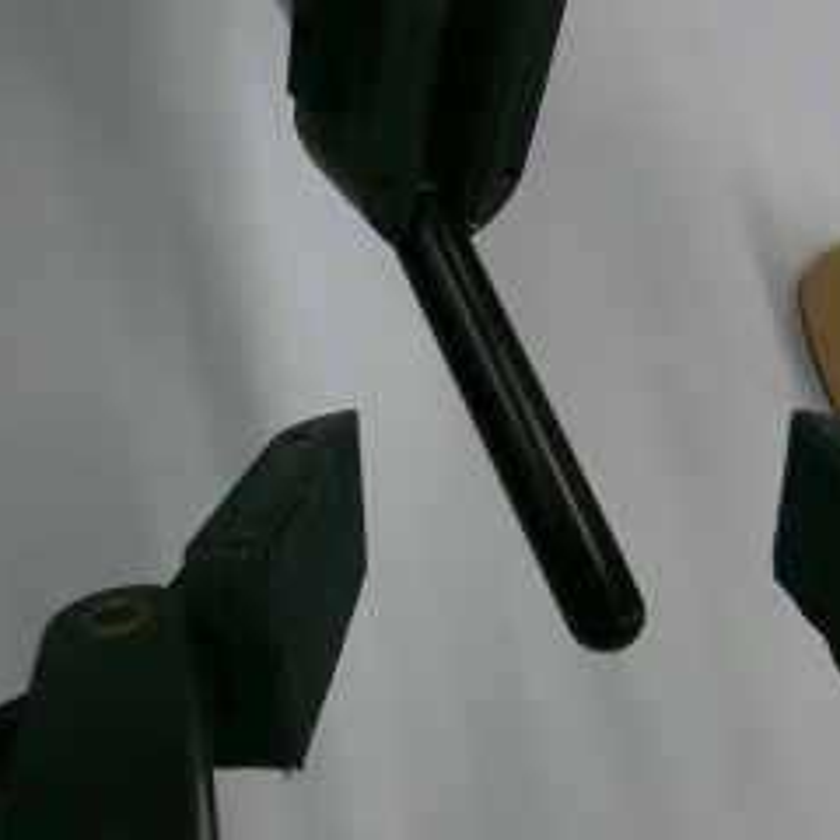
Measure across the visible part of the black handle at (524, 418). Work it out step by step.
Real size ~ 1.1 cm
Opposite edges: (484, 437), (551, 407)
Size in the image = sqrt((551 - 484)**2 + (437 - 407)**2) = 73 px
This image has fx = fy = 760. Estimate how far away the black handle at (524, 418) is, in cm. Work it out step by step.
Depth = focal length * real size / size in the image = 760 * 1.1 / 73 = 11.5 cm
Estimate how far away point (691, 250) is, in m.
0.280
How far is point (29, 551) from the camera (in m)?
0.163
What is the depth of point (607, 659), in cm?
22.0
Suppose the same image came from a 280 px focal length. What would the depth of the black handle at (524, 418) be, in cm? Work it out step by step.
Depth = focal length * real size / size in the image = 280 * 1.1 / 73 = 4.2 cm
